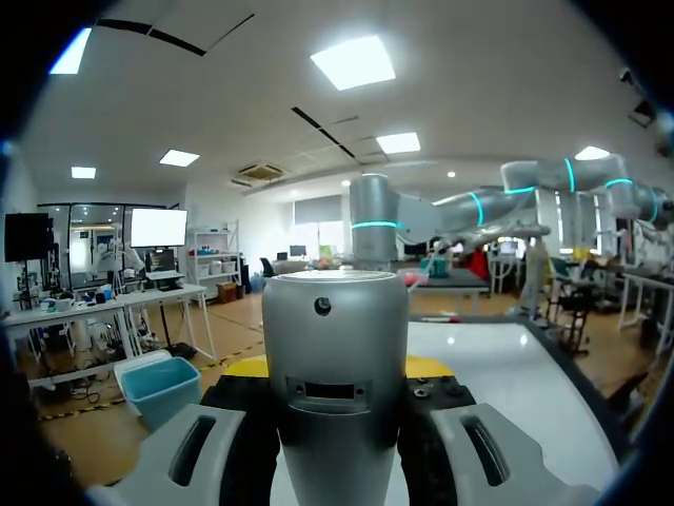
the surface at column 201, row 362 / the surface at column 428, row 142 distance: 411.1cm
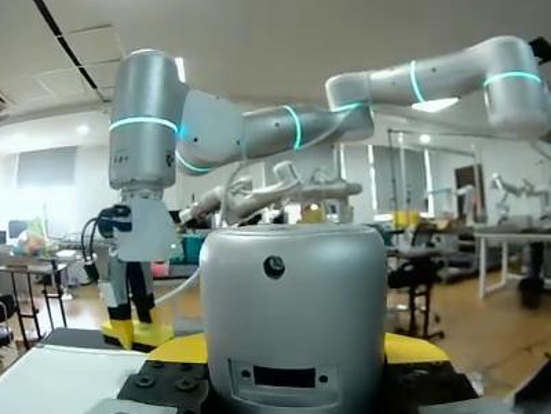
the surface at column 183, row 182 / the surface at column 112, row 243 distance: 445.8cm
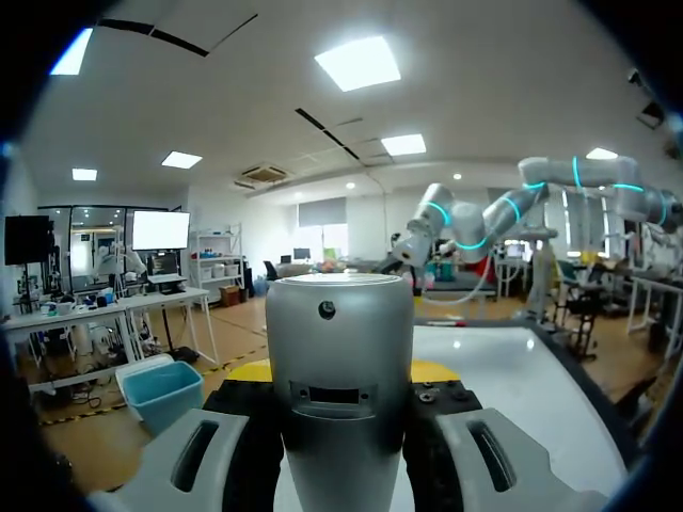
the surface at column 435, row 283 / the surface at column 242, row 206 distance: 486.2cm
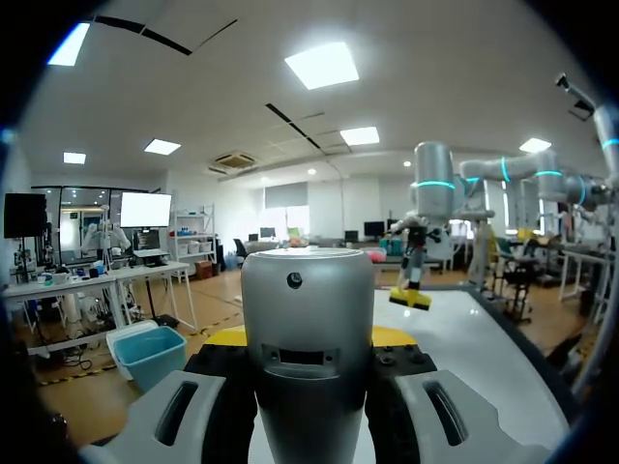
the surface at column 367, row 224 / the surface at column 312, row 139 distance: 240.1cm
